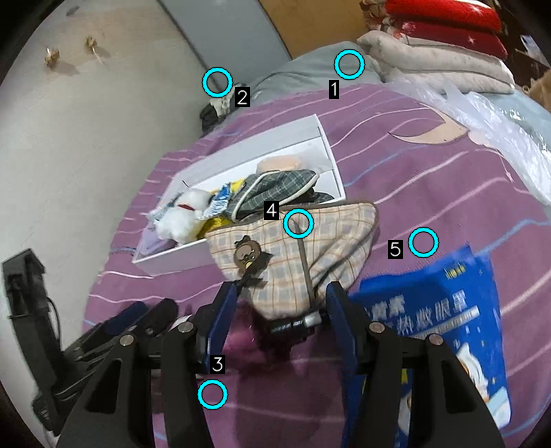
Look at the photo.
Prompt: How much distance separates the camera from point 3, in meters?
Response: 0.113 metres

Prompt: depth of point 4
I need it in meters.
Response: 0.133 metres

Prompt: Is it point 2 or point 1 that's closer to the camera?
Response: point 1

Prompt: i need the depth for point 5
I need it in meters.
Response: 0.123 metres

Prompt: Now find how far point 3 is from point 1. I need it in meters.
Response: 0.852 metres

